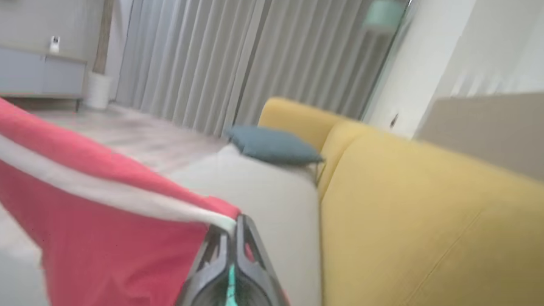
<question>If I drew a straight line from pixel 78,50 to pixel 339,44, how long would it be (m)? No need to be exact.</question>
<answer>2.80 metres</answer>
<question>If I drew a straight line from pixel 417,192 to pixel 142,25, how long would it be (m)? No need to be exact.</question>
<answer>4.10 metres</answer>
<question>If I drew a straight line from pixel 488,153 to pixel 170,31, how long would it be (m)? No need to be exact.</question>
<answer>3.67 metres</answer>
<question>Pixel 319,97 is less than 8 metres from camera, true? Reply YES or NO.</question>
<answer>YES</answer>
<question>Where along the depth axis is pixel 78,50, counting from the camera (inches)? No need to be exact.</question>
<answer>121 inches</answer>
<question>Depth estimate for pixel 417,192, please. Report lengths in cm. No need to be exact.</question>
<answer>51 centimetres</answer>
